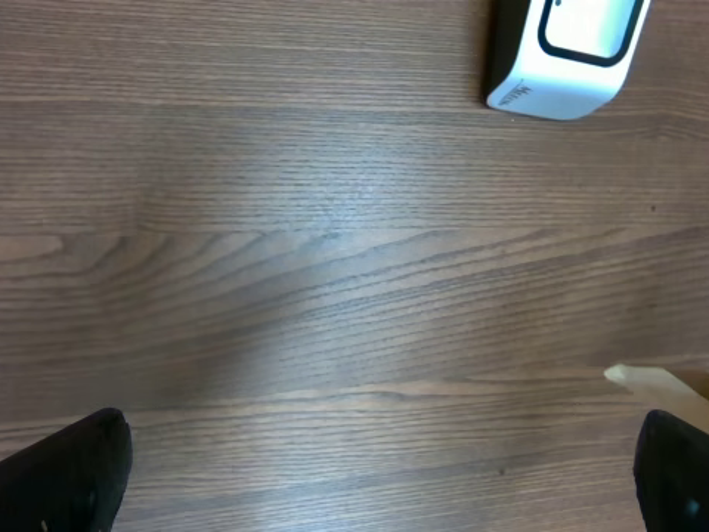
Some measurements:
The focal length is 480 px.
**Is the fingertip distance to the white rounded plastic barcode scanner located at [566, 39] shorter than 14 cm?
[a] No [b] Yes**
[a] No

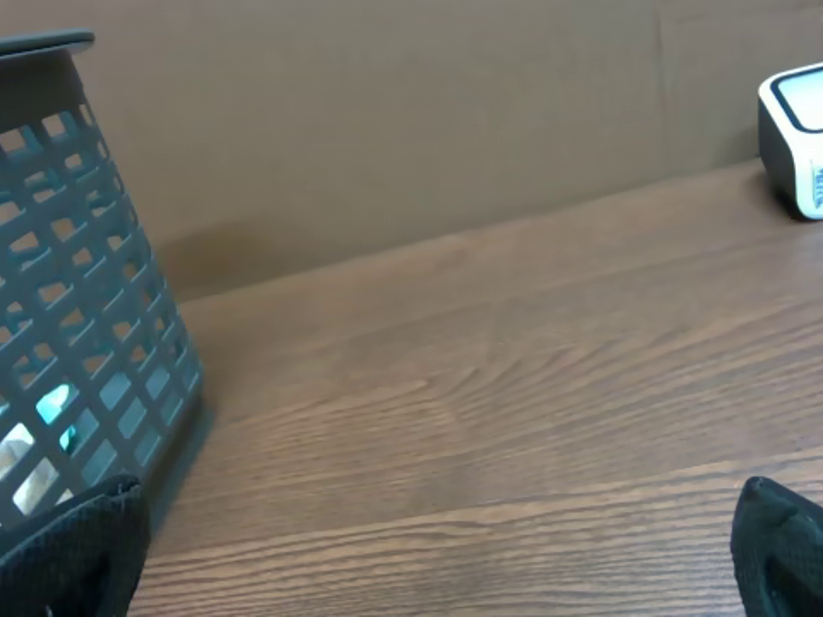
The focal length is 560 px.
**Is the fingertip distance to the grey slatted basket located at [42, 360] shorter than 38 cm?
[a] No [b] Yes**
[b] Yes

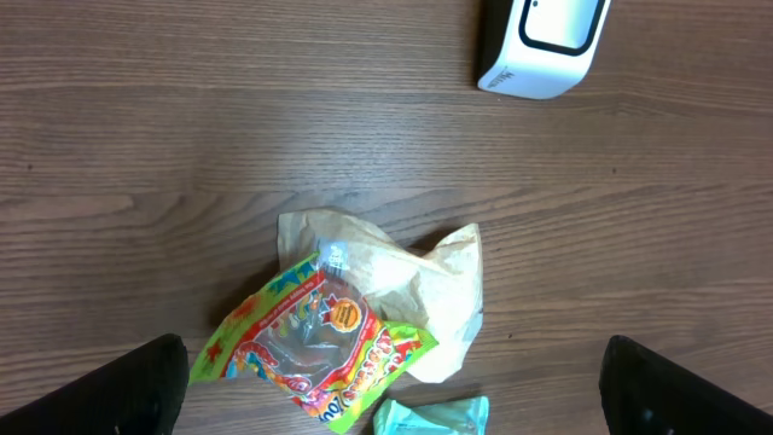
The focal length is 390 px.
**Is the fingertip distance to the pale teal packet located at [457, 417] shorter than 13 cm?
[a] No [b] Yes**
[a] No

